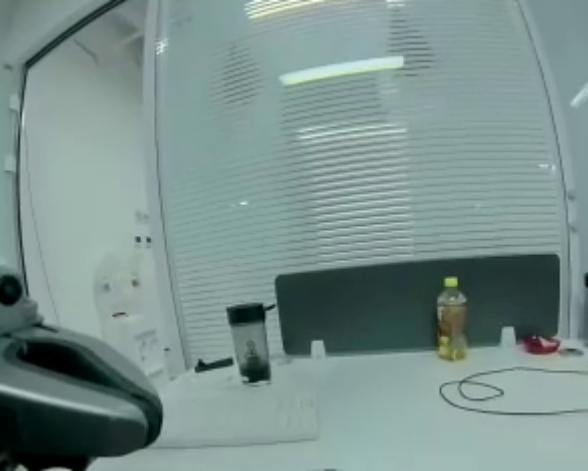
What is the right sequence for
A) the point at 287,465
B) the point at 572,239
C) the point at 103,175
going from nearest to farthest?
the point at 287,465
the point at 572,239
the point at 103,175

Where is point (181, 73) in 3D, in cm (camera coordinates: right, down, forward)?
(-39.9, -59.6, 106.7)

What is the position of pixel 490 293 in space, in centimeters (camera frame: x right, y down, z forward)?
(52.8, 13.2, 70.7)

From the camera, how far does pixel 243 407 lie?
519 mm

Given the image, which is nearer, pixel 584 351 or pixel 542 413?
pixel 542 413

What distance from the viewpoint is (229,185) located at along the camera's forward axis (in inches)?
38.19

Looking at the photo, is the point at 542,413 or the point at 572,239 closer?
the point at 542,413

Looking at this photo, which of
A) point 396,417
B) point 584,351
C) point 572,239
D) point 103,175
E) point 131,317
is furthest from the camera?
point 103,175

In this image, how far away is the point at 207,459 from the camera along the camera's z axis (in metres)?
0.36

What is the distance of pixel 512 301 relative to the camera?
690 mm

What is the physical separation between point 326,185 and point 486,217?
464mm

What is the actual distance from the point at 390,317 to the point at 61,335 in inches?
29.72

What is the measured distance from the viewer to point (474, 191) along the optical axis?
2.583 feet

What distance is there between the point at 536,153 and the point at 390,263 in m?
0.56

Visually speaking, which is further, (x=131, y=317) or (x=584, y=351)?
(x=131, y=317)

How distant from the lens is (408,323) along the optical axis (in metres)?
0.76

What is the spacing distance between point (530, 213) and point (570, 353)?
1.325 ft

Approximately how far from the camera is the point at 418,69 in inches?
34.02

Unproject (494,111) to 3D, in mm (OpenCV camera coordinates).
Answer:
(567, -395, 794)

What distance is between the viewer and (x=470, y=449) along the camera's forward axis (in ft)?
0.96

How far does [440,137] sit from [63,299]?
2156 mm

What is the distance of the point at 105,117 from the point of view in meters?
2.27

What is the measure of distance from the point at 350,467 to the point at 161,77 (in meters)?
1.31
